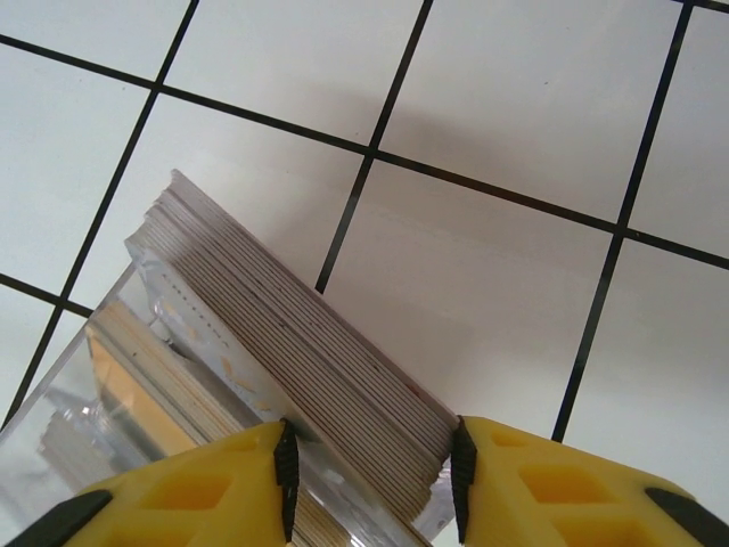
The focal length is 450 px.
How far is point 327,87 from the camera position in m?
0.187

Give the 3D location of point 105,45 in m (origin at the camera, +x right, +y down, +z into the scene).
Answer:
(-0.116, -0.105, 0.200)

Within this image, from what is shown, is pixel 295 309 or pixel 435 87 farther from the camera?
pixel 435 87

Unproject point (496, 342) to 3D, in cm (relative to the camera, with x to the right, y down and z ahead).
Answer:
(4.9, 2.4, 16.6)

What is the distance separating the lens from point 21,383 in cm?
18.0

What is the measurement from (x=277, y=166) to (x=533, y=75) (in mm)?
110

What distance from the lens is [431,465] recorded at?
0.088 m

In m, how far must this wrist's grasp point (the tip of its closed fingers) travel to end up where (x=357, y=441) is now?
0.007

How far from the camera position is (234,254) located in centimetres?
9.5

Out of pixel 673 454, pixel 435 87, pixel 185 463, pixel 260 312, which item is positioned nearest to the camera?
pixel 185 463

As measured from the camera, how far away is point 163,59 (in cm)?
19.6

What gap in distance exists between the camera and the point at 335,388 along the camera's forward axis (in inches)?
3.50

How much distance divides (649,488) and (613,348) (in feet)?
0.369

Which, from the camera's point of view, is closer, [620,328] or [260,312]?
[260,312]

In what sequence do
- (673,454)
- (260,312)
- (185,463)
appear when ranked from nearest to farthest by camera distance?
(185,463)
(260,312)
(673,454)

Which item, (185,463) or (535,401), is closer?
(185,463)

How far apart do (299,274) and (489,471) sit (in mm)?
121

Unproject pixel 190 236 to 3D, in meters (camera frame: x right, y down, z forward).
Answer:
(-0.037, -0.009, 0.095)

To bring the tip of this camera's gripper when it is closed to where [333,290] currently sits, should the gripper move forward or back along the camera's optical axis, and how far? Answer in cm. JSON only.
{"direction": "forward", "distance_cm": 8.1}

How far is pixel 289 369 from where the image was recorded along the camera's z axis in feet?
0.295

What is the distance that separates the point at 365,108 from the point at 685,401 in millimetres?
162

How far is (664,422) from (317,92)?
18.2 centimetres

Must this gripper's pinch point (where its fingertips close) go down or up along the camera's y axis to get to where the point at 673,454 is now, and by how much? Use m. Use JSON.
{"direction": "down", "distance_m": 0.027}

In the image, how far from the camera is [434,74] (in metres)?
0.183

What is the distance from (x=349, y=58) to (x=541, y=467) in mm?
173

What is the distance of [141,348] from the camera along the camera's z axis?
0.354 ft

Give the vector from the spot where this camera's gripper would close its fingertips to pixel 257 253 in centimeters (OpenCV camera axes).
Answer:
(-2.5, -4.0, 0.2)
